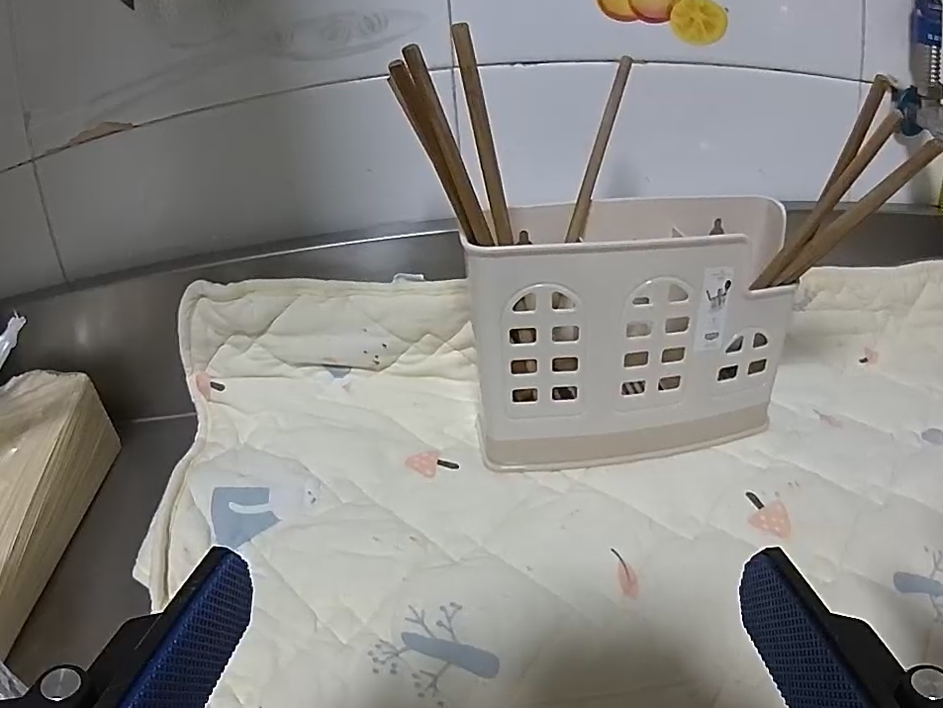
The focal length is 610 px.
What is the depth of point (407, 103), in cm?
23.9
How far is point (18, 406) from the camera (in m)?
0.337
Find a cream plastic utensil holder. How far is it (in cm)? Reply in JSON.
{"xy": [624, 343], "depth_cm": 32.0}
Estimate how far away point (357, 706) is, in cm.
23.5
